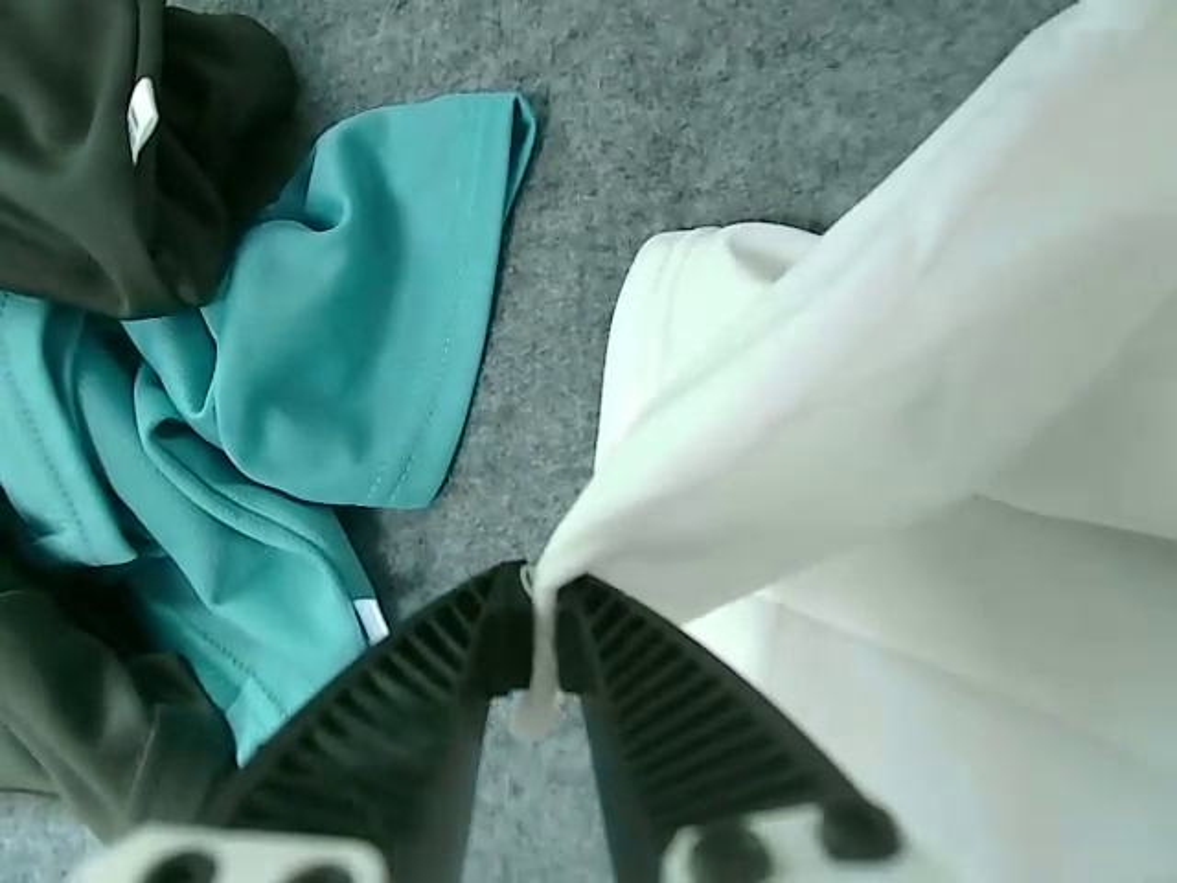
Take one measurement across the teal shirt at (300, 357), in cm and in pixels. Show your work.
Real span: about 16.0 cm
Edges: (84, 563), (534, 137)
Span in pixels = sqrt((534 - 84)^2 + (563 - 137)^2) = 620 px
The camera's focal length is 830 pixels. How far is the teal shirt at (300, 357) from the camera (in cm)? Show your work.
Distance from the camera = focal length * real span / span in pixels = 830 * 16.0 / 620 = 21.4 cm
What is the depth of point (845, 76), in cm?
18.7
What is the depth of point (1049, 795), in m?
0.149
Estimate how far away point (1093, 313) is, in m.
0.146
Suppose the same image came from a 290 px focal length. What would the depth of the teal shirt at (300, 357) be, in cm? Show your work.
Distance from the camera = focal length * real span / span in pixels = 290 * 16.0 / 620 = 7.5 cm
